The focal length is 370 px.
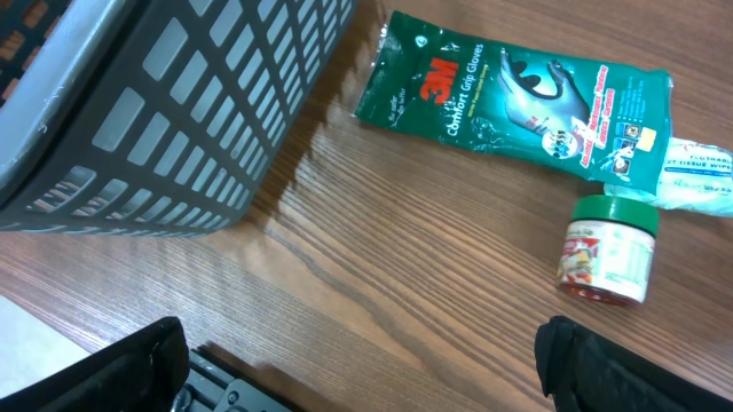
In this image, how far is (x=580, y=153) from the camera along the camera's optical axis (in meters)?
0.350

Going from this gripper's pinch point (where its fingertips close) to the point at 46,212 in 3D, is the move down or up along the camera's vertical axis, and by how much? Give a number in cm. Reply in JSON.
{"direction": "up", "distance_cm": 3.2}

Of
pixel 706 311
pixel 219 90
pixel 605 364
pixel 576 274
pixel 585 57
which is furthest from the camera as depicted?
pixel 585 57

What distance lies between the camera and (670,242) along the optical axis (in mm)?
367

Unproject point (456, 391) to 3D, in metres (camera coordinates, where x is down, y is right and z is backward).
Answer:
(0.172, 0.083, -0.344)

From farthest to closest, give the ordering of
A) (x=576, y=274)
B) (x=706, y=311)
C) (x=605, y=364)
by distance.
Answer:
1. (x=706, y=311)
2. (x=576, y=274)
3. (x=605, y=364)

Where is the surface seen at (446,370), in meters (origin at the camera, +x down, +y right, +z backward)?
(0.154, 0.074, -0.349)

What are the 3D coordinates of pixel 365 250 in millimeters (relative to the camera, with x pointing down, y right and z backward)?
(43, -1, -375)

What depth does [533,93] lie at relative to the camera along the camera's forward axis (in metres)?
0.379

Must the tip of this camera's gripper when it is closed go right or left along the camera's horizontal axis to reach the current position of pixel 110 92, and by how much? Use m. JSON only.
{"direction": "left", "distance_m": 0.098}

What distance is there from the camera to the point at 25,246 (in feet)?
1.271

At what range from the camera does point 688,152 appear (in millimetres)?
342

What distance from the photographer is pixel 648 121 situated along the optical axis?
34.7 cm

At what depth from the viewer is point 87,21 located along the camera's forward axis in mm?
112

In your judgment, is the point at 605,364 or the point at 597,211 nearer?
the point at 605,364

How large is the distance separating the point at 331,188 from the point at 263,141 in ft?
0.314

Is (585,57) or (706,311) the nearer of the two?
(706,311)

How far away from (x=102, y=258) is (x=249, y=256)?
155mm

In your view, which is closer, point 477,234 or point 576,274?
point 576,274

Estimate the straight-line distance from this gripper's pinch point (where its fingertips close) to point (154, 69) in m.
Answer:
0.144

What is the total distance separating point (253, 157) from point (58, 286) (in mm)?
263

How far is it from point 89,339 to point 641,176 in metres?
0.553

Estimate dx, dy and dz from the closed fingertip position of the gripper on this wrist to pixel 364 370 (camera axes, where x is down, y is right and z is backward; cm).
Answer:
(12.1, -0.1, -25.6)

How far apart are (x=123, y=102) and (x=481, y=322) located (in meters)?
0.332

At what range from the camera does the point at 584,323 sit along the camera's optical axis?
1.158ft

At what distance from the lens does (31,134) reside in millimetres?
115

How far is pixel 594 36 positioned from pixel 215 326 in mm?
518
